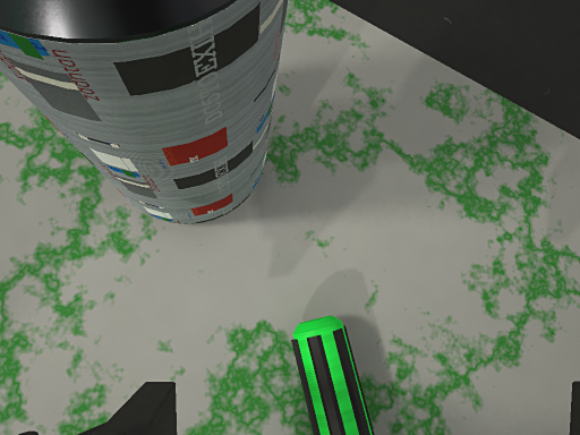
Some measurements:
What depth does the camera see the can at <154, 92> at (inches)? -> 2.7 in
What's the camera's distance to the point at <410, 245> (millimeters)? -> 177 mm
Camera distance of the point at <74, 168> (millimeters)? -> 169 mm
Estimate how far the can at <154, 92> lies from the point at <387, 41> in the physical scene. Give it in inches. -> 6.5 in
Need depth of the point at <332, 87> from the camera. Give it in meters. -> 0.192 m
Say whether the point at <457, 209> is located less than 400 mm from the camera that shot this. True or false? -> true
